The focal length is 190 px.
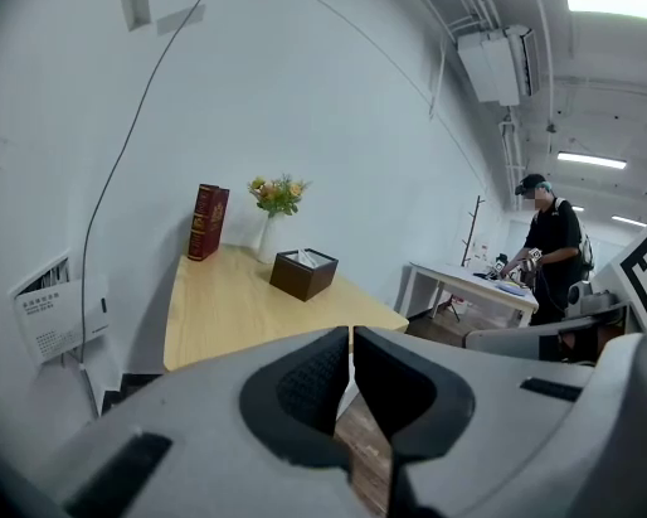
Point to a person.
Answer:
(554, 245)

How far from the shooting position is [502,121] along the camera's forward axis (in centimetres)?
156.8

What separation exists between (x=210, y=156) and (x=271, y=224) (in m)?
0.36

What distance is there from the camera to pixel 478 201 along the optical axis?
1996 mm

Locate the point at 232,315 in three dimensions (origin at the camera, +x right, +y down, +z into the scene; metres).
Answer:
(-0.185, 0.117, 0.373)

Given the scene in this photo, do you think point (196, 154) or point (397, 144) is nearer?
point (196, 154)

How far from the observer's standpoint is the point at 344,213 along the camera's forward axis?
1.04 metres

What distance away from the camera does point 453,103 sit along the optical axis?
4.517 feet

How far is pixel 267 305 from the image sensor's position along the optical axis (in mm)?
451

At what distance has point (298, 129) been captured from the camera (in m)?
0.75

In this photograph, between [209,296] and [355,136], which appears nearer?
[209,296]

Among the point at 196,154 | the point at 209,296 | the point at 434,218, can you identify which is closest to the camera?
the point at 209,296

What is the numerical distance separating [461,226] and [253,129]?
2664 millimetres

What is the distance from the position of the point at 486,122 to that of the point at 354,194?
10.295 ft

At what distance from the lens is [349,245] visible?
1.14 m

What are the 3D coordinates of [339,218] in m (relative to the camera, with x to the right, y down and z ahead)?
(0.085, -0.223, 1.032)

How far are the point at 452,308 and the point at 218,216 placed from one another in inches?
115.10

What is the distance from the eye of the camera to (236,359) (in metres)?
0.07
